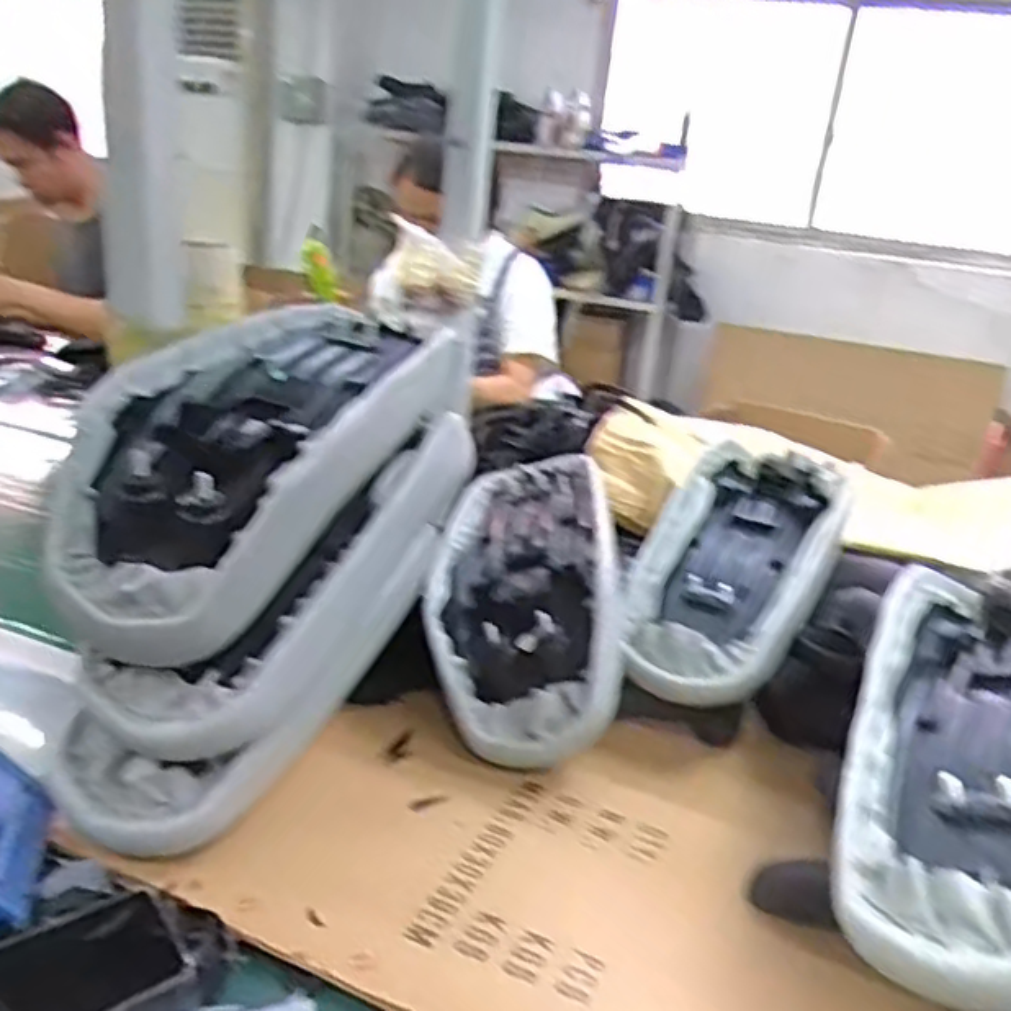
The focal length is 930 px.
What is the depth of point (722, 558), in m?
0.89
